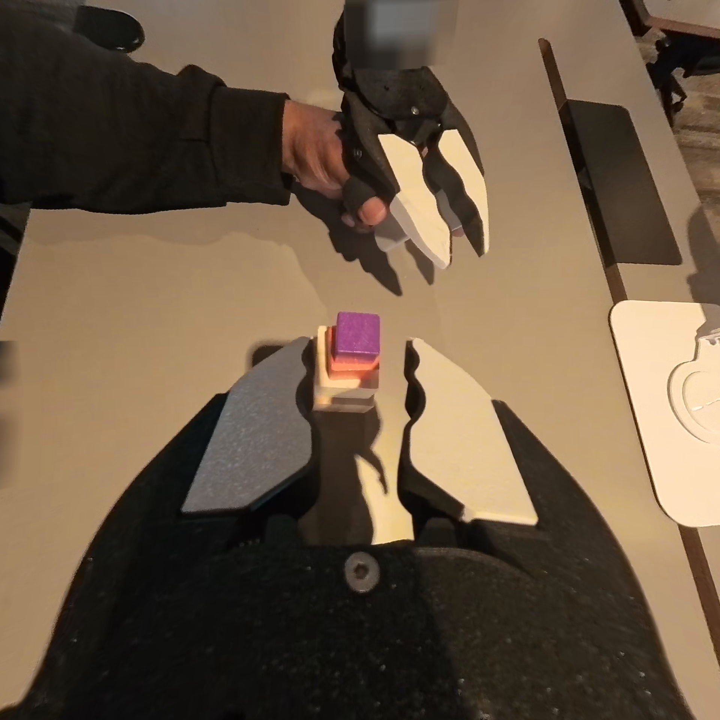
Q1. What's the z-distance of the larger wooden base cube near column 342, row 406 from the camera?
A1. 217 mm.

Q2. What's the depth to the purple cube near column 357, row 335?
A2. 142 mm.

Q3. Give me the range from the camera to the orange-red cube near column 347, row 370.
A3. 160 mm.

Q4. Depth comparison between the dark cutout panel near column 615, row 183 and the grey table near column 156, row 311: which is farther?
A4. The dark cutout panel.

